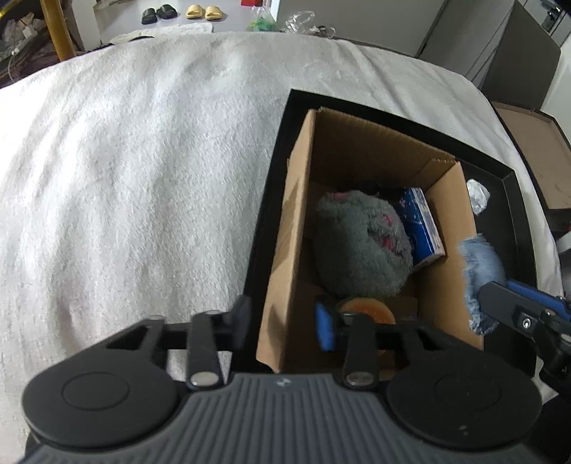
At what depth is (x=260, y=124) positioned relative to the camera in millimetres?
300

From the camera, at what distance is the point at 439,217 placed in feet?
0.691

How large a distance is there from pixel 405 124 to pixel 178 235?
30.9 cm

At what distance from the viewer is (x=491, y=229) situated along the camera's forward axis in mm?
287

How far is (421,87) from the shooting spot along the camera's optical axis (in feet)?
1.299

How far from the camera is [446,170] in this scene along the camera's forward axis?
0.204 metres

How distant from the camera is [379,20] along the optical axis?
0.988m

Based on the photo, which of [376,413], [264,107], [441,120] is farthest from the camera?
[441,120]

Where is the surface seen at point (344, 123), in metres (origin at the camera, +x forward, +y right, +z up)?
(0.181, 0.046, 0.085)

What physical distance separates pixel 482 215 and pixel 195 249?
364 mm

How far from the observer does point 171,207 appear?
24.1cm

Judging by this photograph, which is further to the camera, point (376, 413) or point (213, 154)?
point (213, 154)

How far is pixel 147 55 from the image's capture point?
1.142ft

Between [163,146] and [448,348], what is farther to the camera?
[163,146]

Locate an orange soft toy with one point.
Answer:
[368, 309]

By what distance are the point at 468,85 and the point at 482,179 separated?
12.94 inches

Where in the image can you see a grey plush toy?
(360, 246)

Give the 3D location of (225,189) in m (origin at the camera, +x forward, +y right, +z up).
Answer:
(0.254, -0.056, 0.047)

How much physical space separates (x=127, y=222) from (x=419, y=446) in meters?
0.269
